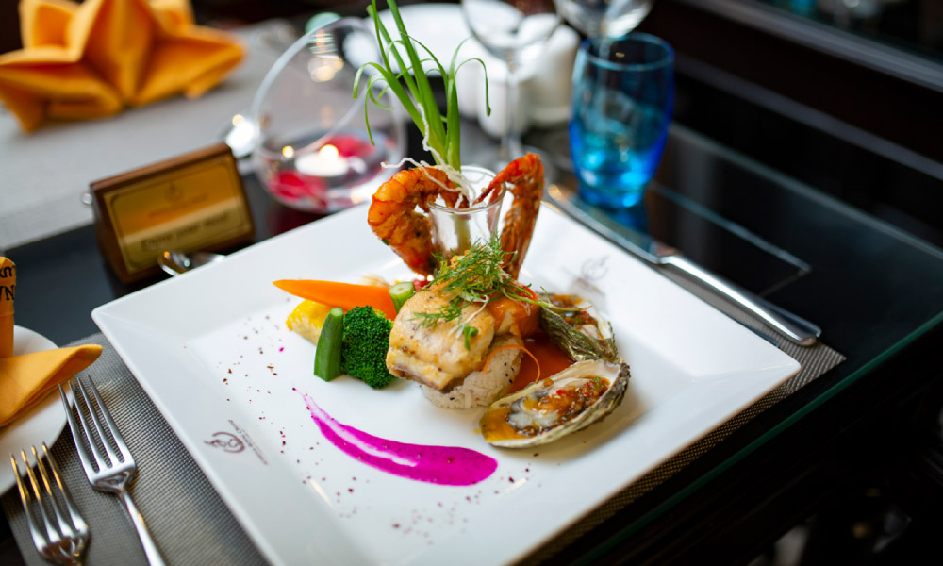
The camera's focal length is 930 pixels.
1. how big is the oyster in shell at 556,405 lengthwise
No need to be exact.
About 8 centimeters.
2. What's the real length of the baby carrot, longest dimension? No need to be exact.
About 7 centimeters.
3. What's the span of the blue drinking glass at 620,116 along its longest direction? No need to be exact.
About 12 centimeters.
